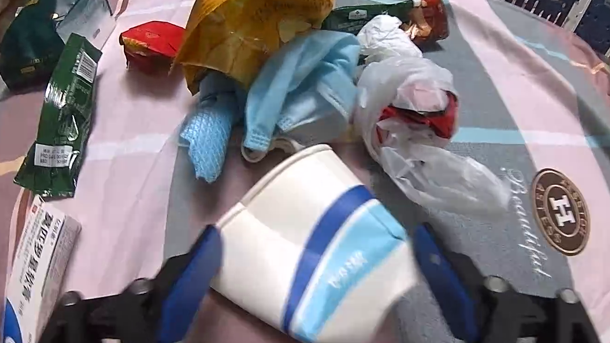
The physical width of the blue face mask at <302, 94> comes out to 5.9 cm.
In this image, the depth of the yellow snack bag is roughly 12.6 cm.
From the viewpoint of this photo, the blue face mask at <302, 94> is 15.6 cm away.
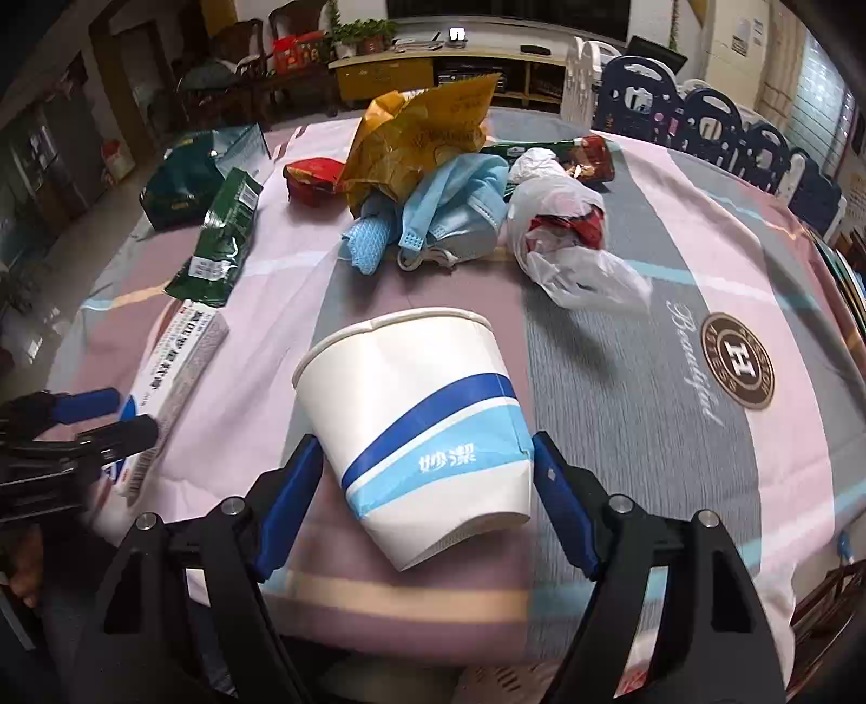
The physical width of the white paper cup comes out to 6.7 cm.
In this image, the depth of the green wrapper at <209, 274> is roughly 20.5 cm.
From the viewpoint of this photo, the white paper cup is 10.4 cm away.
